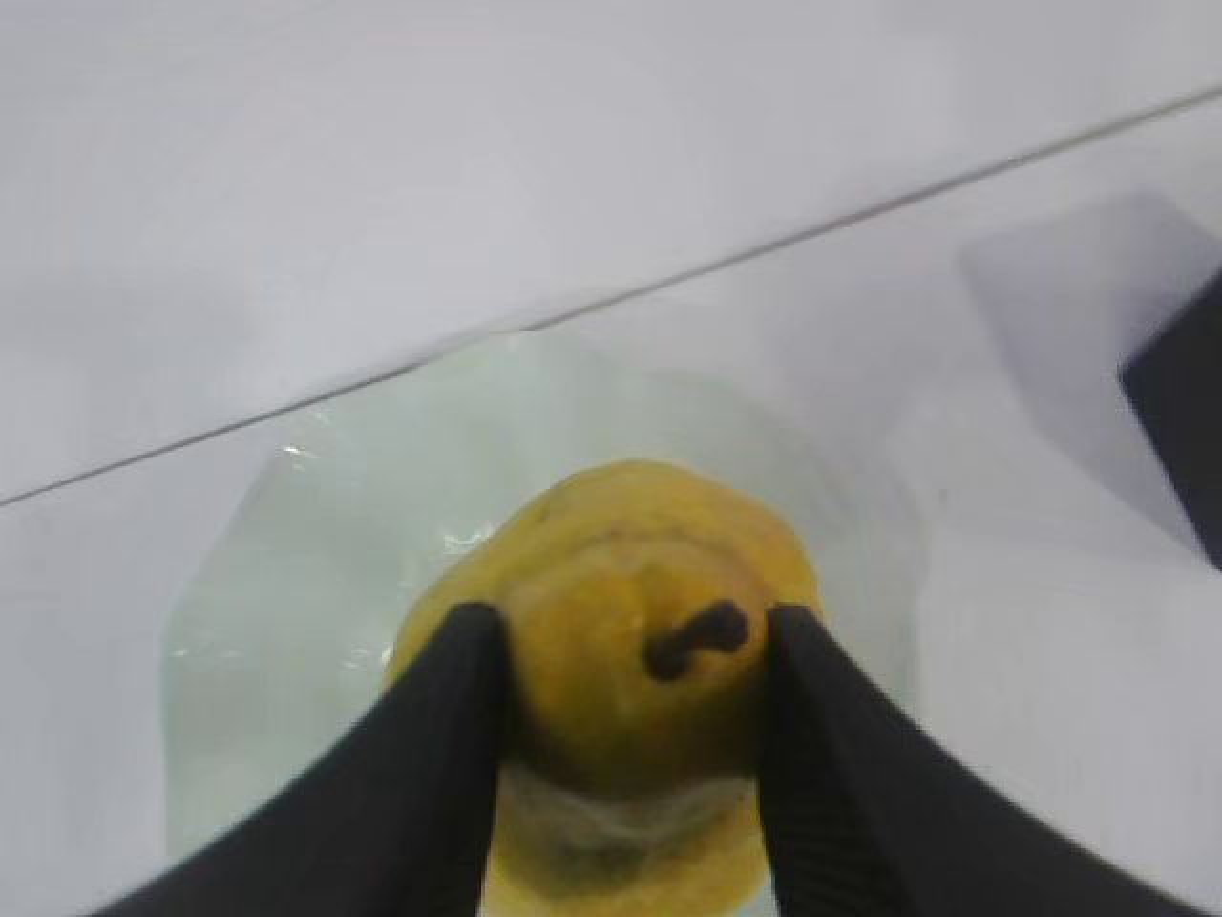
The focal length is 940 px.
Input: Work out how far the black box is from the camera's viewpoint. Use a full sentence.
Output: The range from the camera to the black box is 28.6 centimeters.
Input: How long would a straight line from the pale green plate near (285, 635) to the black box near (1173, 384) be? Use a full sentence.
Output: The pale green plate near (285, 635) and the black box near (1173, 384) sit about 29.1 centimeters from each other.
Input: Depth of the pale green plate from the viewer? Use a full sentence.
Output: Seen from the camera, the pale green plate lies at a depth of 31.4 centimeters.
